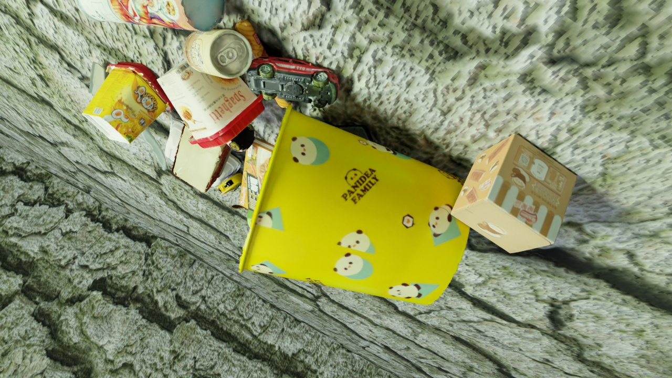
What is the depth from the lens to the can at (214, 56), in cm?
62.4
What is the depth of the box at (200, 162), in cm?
92.8
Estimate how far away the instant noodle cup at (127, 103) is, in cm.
90.3
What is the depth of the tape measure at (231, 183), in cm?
110.0
